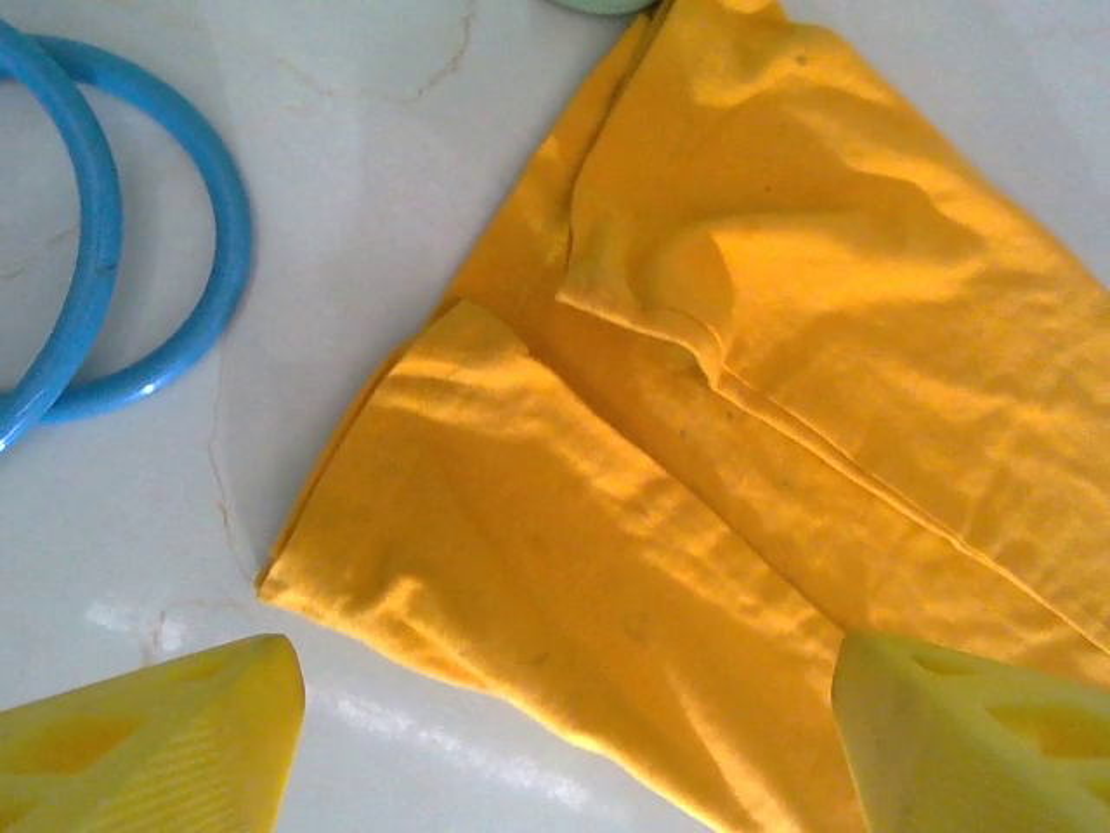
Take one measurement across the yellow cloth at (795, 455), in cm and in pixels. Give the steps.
Physical size: about 22.8 cm
Opposite edges: (585, 747), (988, 187)
Apparent size = sqrt((988 - 585)^2 + (747 - 187)^2) = 690 px
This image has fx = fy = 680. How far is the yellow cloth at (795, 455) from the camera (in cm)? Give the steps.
Depth = focal length * physical size / apparent size = 680 * 22.8 / 690 = 22.5 cm
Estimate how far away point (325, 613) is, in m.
0.193
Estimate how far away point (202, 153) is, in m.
0.166
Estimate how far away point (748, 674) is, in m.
0.235
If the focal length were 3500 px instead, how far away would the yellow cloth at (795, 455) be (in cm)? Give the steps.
Depth = focal length * physical size / apparent size = 3500 * 22.8 / 690 = 115.7 cm
